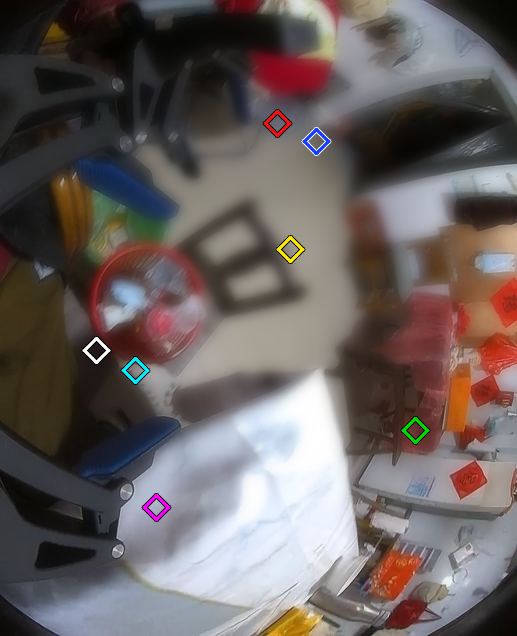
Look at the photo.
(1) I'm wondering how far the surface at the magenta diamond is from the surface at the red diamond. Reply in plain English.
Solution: The 3D distance between the surface at the red diamond and the surface at the magenta diamond comes to 1.176 metres.
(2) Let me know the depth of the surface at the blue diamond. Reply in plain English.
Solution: The camera is separated from the surface at the blue diamond by 1.656 metres.
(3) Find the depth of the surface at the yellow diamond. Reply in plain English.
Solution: From where the picture was taken, the surface at the yellow diamond is about 1.265 metres away.
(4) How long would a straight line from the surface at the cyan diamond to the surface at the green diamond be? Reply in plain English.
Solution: A string stretched from the surface at the cyan diamond to the surface at the green diamond would measure 1.870 metres.
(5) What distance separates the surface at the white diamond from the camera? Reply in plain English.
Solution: The distance from the camera to the surface at the white diamond is 0.344 metres.
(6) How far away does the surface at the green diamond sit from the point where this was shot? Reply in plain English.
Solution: The distance between the lens and the surface at the green diamond is 1.371 metres.
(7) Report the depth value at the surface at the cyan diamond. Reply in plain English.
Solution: The surface at the cyan diamond sits 0.786 metres from the camera.
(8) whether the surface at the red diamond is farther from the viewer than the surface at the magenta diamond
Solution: yes
